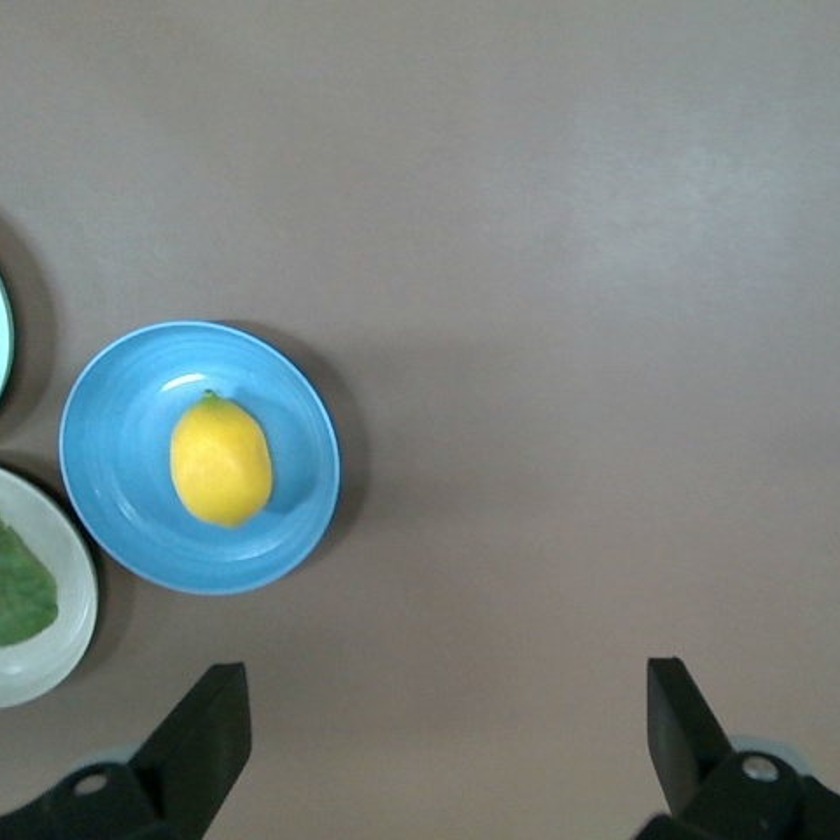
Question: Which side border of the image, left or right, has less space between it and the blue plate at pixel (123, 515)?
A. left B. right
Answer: A

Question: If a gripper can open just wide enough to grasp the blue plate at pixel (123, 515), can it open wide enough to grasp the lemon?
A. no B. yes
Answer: B

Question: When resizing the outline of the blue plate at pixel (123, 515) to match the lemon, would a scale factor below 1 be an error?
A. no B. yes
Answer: A

